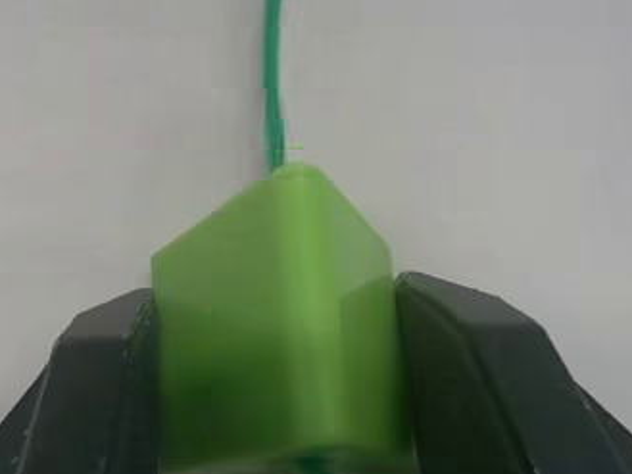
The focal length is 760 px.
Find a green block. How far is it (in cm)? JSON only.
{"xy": [277, 288], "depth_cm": 8.2}
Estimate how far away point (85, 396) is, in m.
0.068
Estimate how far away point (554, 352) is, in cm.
6.9
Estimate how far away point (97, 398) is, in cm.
6.8
